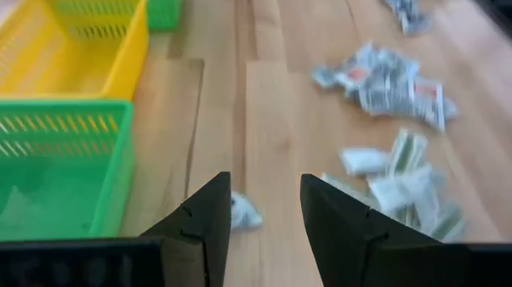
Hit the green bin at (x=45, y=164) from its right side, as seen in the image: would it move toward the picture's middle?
no
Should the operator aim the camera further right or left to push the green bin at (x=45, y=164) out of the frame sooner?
right
